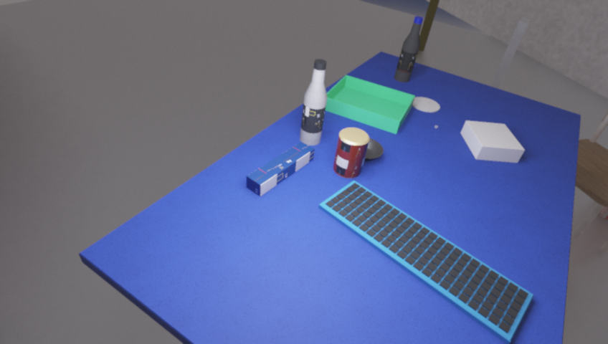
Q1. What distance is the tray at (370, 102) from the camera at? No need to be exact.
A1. 126 cm.

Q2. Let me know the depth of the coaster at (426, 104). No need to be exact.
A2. 129 cm.

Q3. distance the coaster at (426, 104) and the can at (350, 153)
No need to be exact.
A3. 54 cm.

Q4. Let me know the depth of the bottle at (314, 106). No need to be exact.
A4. 96 cm.

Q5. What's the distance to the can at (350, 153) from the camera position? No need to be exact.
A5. 89 cm.

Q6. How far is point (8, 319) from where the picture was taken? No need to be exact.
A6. 142 cm.

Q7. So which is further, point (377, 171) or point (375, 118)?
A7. Point (375, 118).

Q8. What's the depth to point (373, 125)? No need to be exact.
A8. 115 cm.

